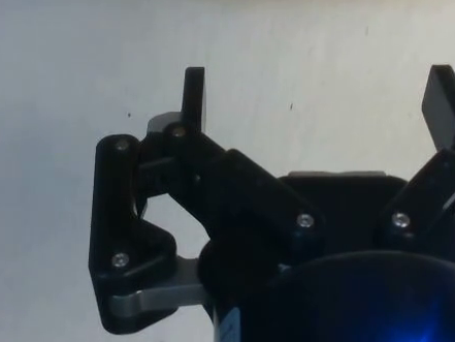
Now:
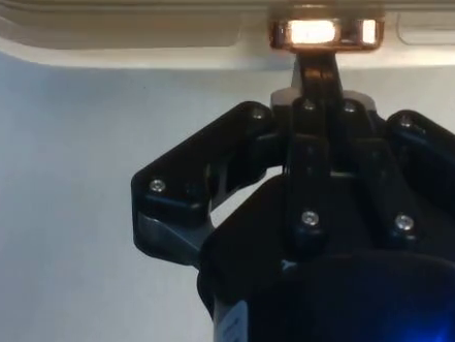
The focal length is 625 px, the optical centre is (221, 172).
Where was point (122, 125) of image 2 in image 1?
[108, 17]
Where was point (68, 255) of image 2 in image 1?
[61, 155]
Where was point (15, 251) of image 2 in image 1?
[7, 151]
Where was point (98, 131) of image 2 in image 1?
[83, 24]
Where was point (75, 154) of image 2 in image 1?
[61, 49]
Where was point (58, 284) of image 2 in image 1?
[53, 183]
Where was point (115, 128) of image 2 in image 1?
[100, 21]
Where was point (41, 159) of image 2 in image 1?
[26, 55]
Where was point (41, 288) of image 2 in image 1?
[37, 187]
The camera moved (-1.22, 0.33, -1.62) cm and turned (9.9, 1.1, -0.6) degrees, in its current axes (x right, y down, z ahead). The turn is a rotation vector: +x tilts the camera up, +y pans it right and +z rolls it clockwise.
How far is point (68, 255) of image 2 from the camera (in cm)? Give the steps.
In image 1: (61, 155)
Lens distortion: small
Without the rotation = (61, 155) rotated by (-9.9, -1.1, 0.6) degrees = (46, 262)
Shift in x = 46 − 68 = -22 px
Pixels from centre = 46 − 221 = -175 px
Depth = (focal length × move right − pixels from centre × move ahead) / shift = (625 × (-1.22) − (-175) × (-1.62)) / (-22) = (-762.5 − 283.5) / (-22) = -1046 / (-22) = 47.5 cm
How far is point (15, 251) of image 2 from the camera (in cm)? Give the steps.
In image 1: (7, 151)
Lens distortion: small
Without the rotation = (7, 151) rotated by (-9.9, -1.1, 0.6) degrees = (-9, 257)
Shift in x = -9 − 15 = -24 px
Pixels from centre = -9 − 221 = -230 px
Depth = (focal length × move right − pixels from centre × move ahead) / shift = (625 × (-1.22) − (-230) × (-1.62)) / (-24) = (-762.5 − 372.6) / (-24) = -1135.1 / (-24) = 47.3 cm
